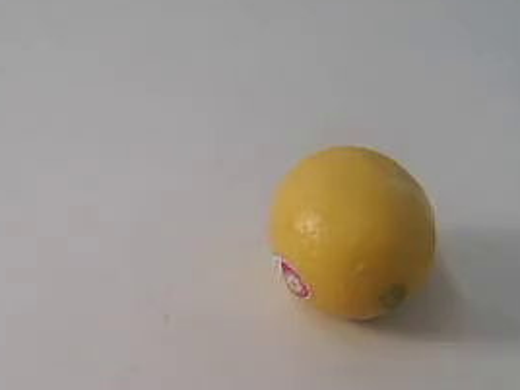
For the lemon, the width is 54mm.
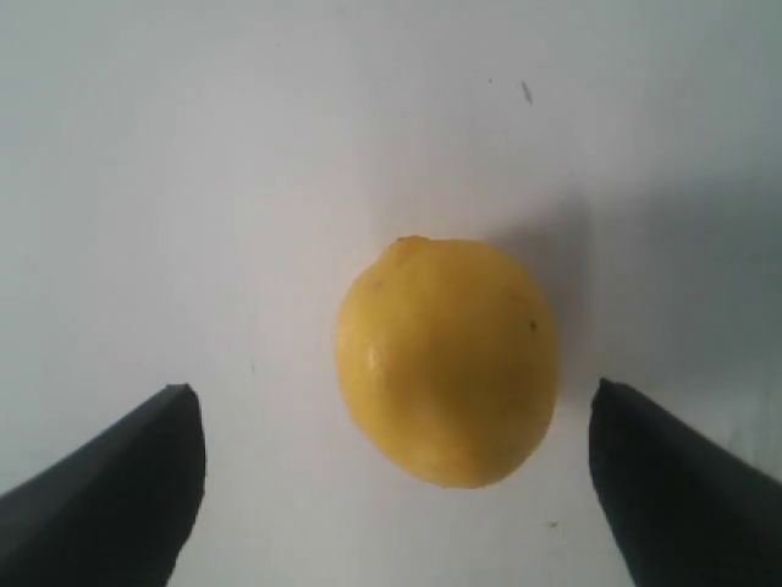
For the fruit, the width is 55mm.
